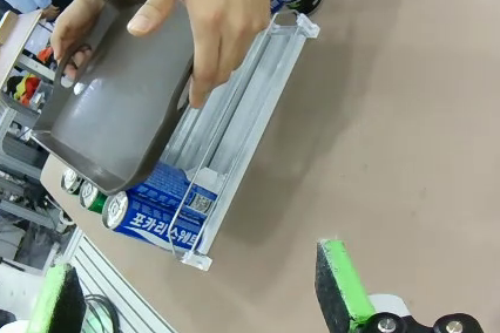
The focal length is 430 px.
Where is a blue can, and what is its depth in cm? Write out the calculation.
Pixel: (167, 185)
Edges: (167, 206), (183, 171)
Size in the image = sqrt((183 - 167)^2 + (206 - 171)^2) = 38 px
True size: about 4.9 cm
Depth = focal length * true size / size in the image = 430 * 4.9 / 38 = 55.4 cm
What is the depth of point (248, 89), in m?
0.640
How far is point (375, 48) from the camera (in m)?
0.518
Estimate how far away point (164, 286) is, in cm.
59.5
